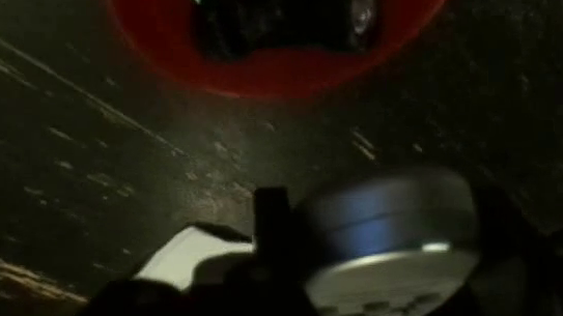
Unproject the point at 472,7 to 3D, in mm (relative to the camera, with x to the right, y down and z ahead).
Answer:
(85, -68, 344)

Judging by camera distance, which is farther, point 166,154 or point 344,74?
point 166,154

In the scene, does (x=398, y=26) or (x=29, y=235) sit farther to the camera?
(x=29, y=235)

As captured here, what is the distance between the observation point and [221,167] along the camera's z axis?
40.6 cm

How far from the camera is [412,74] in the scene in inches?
14.71

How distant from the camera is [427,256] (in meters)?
0.152

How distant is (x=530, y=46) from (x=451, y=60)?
0.039m

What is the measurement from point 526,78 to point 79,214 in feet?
0.817

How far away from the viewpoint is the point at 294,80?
0.276 metres

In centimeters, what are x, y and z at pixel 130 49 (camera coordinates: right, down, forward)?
(-6.6, -4.7, 32.6)

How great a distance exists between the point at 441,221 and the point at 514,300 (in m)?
0.020

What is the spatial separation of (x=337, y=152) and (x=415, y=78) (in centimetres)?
6.4

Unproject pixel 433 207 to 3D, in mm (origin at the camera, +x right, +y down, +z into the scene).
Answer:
(30, 10, 153)

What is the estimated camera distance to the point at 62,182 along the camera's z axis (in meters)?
0.394

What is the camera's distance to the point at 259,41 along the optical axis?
0.262m

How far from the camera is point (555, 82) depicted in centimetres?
39.9

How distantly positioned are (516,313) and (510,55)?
25.5 centimetres

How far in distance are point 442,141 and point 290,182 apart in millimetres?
87

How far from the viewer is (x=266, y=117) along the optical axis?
380 mm

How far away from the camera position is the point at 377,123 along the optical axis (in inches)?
15.77

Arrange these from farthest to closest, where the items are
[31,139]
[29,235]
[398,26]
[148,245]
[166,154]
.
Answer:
[148,245] → [29,235] → [166,154] → [31,139] → [398,26]

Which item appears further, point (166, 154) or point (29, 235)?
point (29, 235)

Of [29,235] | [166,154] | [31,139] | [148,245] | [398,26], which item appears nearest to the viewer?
[398,26]
